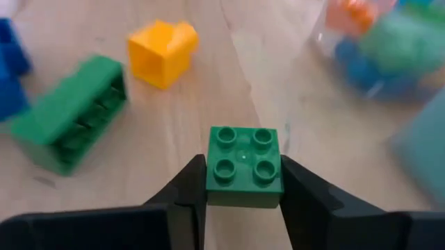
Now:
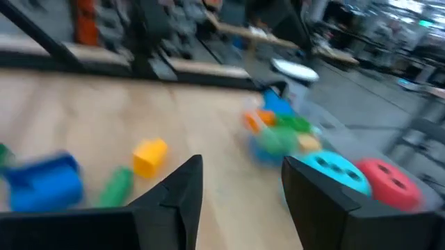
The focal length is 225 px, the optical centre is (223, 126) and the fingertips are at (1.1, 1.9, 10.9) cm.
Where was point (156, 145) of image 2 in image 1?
[177, 29]
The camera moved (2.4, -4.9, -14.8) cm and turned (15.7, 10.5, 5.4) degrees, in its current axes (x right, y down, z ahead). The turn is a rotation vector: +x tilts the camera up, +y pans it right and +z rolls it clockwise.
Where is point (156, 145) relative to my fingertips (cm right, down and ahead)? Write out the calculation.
Same point in image 1: (177, 29)
Lens distortion: small
Corrected for the turn = (177, 29) rotated by (-15.7, -10.5, -5.4) degrees = (131, 99)
Disparity in y = 99 - 145 = -46 px
Pixels from centre = 99 - 126 = -27 px
Depth = (focal length * move down - pixels from centre * move ahead) / disparity = (225 * (-4.9) - (-27) * (-14.8)) / (-46) = (-1102.5 - 399.6) / (-46) = -1502.1 / (-46) = 32.7 cm
Right of the camera: about -9.9 cm
Down from the camera: about 2.8 cm
From the fingertips = (right, down, depth) - fingertips = (-9.9, 2.8, 32.7) - (1.1, 1.9, 10.9) = (-11.0, 0.9, 21.8) cm
If I closed now, would that point be between the fingertips? no
